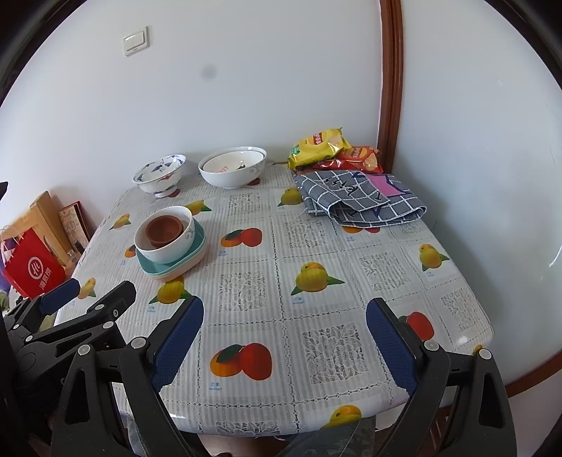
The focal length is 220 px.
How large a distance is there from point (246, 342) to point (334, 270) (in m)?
0.18

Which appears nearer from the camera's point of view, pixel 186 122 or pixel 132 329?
pixel 132 329

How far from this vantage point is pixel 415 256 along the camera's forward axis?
1.200ft

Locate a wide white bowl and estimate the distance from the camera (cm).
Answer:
[231, 172], 49.9 cm

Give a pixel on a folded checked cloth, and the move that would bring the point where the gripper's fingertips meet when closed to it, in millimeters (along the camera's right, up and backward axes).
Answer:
(358, 200), offset (158, 123, -324)

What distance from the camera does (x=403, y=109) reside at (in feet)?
1.80

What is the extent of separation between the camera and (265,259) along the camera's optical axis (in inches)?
15.02

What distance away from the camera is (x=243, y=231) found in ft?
1.43

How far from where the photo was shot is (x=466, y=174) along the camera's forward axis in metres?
0.38

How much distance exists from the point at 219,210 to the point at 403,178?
61.0cm

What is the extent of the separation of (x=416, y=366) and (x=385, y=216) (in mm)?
410

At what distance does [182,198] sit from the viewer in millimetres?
549

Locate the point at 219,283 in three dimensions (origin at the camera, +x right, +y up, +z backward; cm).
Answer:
(-11.1, -7.2, -34.5)

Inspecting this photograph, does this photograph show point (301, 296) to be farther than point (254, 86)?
No

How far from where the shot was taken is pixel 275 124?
0.63 meters

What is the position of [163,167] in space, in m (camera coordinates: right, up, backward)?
(-0.406, 0.241, -0.611)

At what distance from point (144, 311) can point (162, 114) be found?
595 mm

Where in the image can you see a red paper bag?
[33,269]

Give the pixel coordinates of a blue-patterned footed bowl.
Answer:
(160, 175)

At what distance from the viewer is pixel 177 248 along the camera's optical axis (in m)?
0.32

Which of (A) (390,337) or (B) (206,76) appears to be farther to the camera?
(B) (206,76)
